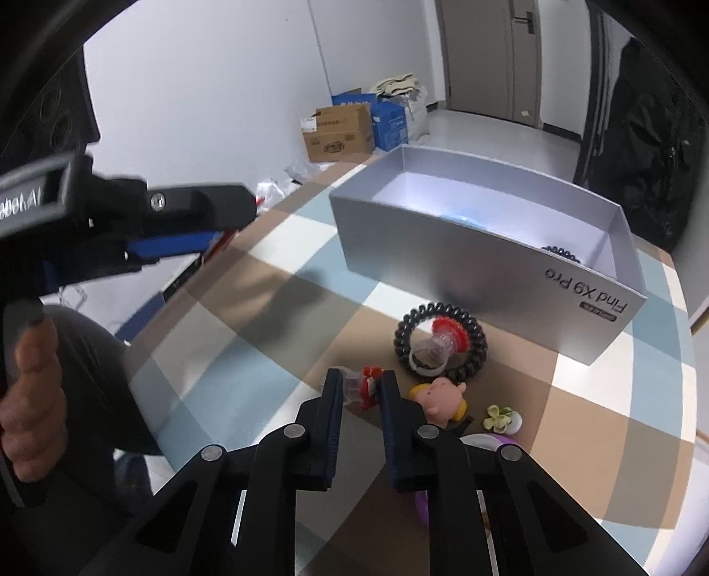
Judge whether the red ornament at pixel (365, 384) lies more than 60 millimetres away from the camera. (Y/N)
Y

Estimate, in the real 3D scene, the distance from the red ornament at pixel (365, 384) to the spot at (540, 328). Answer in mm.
around 100 millimetres

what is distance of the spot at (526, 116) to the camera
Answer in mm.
around 1536 millimetres

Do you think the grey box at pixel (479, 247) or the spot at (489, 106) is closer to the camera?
the grey box at pixel (479, 247)

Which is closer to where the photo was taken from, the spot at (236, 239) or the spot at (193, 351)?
the spot at (193, 351)

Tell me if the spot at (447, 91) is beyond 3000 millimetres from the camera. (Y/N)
N

